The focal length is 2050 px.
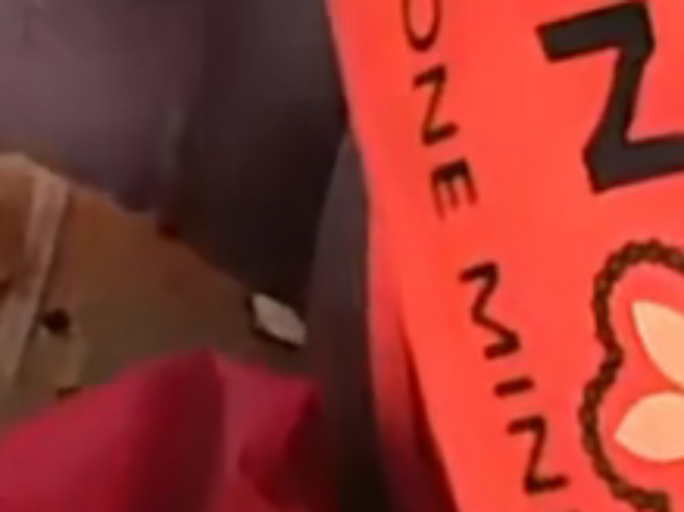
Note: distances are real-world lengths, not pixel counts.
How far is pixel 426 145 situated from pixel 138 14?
0.254 meters

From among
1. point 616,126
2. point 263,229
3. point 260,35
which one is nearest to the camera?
point 616,126

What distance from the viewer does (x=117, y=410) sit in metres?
0.356

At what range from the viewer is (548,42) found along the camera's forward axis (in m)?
0.242

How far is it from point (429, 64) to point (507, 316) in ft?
0.108

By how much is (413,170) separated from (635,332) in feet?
0.127

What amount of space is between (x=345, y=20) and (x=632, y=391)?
0.221 ft

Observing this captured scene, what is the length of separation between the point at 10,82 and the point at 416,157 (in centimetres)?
27.5

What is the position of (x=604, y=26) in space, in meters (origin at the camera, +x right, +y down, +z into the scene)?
(0.029, -0.026, 0.234)

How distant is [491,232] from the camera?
0.839 ft

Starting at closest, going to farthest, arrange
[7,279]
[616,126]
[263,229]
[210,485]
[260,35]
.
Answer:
[616,126], [210,485], [260,35], [263,229], [7,279]

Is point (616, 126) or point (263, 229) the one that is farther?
point (263, 229)

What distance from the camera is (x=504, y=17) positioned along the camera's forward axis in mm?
246

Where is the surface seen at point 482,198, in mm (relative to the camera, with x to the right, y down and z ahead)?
(17, -7, 256)

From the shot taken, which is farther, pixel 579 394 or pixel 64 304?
pixel 64 304

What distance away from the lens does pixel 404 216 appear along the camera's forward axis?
271 mm

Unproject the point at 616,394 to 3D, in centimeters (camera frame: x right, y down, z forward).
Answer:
(3.2, 1.6, 24.6)

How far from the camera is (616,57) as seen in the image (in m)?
0.233

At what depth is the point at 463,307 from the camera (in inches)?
10.33

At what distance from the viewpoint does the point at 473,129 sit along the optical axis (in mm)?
255

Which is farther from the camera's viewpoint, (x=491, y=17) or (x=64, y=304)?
(x=64, y=304)

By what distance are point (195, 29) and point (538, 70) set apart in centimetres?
26.9

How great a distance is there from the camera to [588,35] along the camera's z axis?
0.774ft
